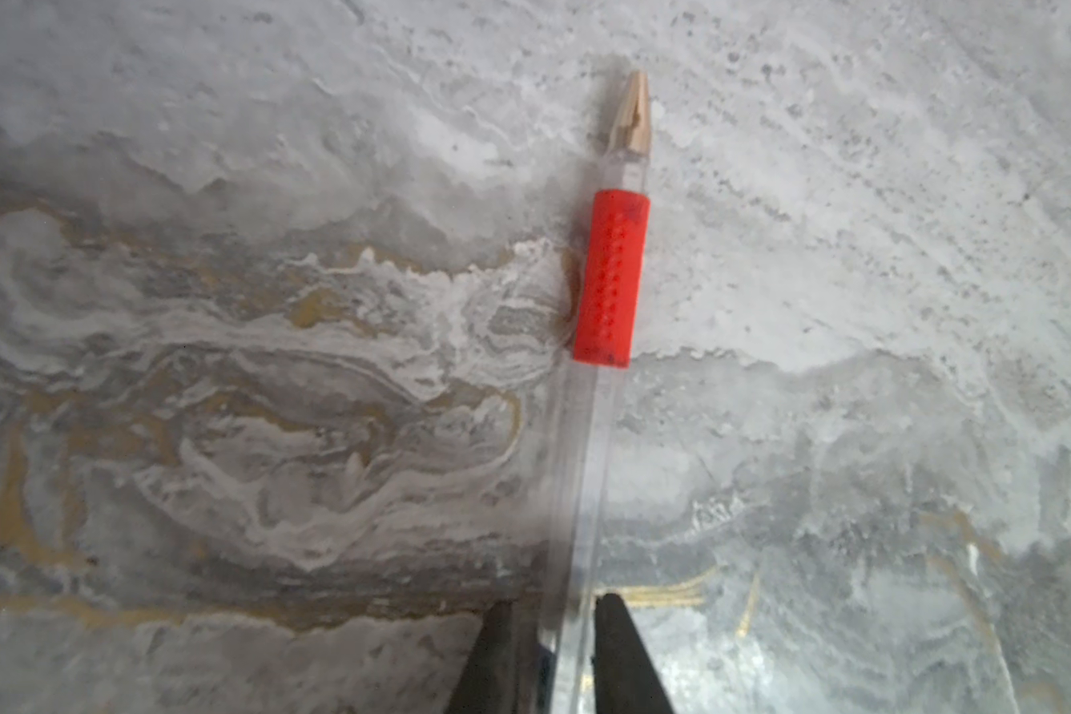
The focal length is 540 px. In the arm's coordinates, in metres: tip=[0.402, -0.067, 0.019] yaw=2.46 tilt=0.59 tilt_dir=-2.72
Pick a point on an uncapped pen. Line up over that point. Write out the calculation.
Uncapped pen: at (607, 276)
Going straight down, the gripper lands at: (551, 607)
Error right in the image ≈ 0.008 m
Error up in the image ≈ 0.057 m
Image right, in the arm's axes = (cos(yaw), sin(yaw)) = (cos(2.46), sin(2.46)) = (-0.777, 0.630)
Image up, in the arm's axes = (-sin(yaw), cos(yaw)) = (-0.630, -0.777)
Move = error right * image right + error up * image up = 0.008 * (-0.777, 0.630) + 0.057 * (-0.630, -0.777) = (-0.042, -0.039) m
Target = tip + move = (0.402, -0.067) + (-0.042, -0.039) = (0.360, -0.106) m
Distance to move = sqrt((-0.042)^2 + (-0.039)^2) = 0.057 m
Already lined up (within 0.02 m)? 0.057 >= 0.02, so no
